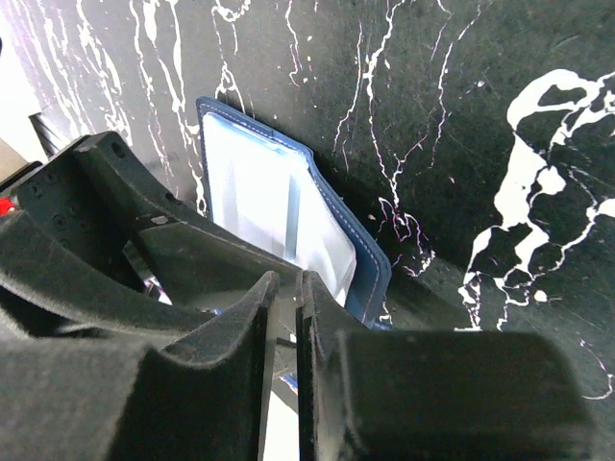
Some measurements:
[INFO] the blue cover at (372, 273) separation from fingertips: 4 cm.
